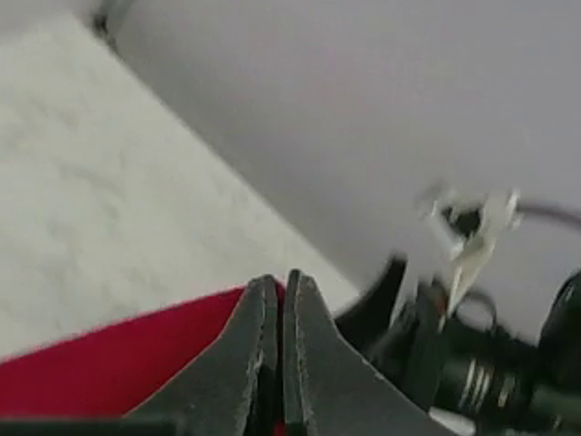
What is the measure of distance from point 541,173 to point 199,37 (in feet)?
1.452

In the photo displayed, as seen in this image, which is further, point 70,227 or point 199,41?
point 199,41

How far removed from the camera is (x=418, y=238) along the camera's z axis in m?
0.877

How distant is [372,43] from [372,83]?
4.7 centimetres

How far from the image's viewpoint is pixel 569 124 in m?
0.728

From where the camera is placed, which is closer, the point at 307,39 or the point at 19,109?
the point at 19,109

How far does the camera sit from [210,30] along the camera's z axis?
886mm

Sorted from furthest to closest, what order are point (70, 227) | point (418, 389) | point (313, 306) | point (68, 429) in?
point (70, 227), point (418, 389), point (313, 306), point (68, 429)

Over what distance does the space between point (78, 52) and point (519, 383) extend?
66.9cm

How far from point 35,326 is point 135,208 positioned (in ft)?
0.597

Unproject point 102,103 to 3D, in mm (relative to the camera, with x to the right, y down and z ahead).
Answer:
(-220, -133, 837)

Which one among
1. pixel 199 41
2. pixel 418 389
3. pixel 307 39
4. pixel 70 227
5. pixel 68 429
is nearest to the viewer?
pixel 68 429

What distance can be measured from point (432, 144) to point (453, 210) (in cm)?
40.4

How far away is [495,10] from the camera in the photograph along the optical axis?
2.330 ft

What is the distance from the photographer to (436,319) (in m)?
0.399

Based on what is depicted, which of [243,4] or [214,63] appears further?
[214,63]

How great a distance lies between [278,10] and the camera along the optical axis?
828 mm

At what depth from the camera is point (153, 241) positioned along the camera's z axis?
76.3cm

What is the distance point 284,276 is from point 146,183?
0.189 metres

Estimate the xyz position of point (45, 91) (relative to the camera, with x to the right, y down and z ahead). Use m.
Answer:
(-0.276, -0.143, 0.803)

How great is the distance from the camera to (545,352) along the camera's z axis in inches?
16.13

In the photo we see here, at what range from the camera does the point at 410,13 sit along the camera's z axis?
2.477ft

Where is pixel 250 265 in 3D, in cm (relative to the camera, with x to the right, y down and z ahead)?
(-4.4, 5.3, 81.5)
